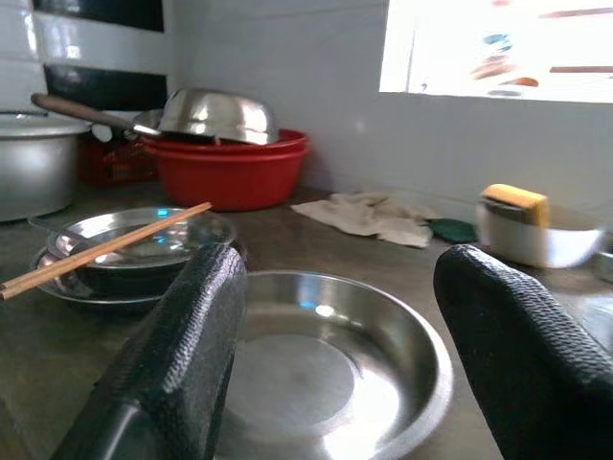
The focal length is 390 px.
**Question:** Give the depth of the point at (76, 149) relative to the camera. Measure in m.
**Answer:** 0.562 meters

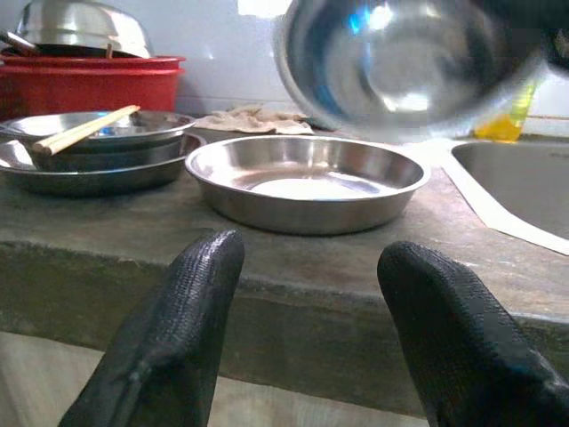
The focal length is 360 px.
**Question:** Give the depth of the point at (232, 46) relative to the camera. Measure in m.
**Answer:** 0.706 meters

